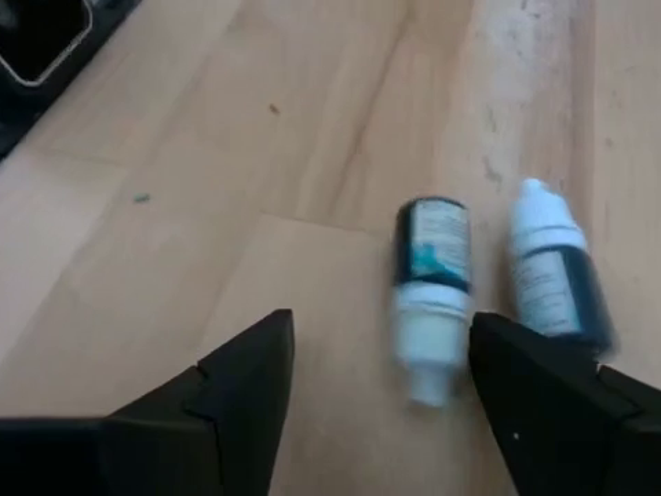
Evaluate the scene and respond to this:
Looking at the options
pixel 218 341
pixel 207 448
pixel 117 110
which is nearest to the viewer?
pixel 207 448

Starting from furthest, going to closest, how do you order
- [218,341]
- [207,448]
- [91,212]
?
[91,212], [218,341], [207,448]

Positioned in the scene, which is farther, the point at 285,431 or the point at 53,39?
the point at 53,39

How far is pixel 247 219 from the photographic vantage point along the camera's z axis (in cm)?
13.0

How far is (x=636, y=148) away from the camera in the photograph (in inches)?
5.43

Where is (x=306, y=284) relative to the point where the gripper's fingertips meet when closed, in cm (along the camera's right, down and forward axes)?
(-1.8, -0.9, 1.0)

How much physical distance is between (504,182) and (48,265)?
0.441 feet

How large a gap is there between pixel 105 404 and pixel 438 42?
162 millimetres

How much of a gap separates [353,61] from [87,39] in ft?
0.33

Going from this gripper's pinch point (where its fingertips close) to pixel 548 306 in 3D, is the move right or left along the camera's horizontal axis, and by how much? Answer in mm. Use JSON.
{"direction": "right", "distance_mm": 35}

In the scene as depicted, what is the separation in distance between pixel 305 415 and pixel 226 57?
0.13m

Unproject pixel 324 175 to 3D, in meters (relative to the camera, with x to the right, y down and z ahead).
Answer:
(-0.002, -0.022, 0.138)

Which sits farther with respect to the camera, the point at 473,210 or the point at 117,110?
the point at 117,110

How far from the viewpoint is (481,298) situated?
11.5 cm

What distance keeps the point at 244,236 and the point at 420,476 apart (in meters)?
0.08

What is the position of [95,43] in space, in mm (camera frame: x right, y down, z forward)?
(-90, -79, 171)

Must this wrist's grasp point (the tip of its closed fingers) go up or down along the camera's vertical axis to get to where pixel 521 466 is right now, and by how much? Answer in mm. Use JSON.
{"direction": "down", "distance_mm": 22}

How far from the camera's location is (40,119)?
156 mm

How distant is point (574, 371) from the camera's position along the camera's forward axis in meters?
0.07

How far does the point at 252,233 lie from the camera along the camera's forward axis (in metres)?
0.13

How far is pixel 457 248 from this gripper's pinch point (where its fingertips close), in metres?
0.03

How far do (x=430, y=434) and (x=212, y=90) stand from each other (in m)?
0.13

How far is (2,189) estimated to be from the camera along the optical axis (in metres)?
0.14

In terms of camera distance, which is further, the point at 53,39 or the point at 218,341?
the point at 53,39

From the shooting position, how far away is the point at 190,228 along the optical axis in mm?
130

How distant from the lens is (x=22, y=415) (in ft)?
0.34

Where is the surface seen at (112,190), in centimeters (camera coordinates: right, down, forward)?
(-6.8, -1.8, 13.8)
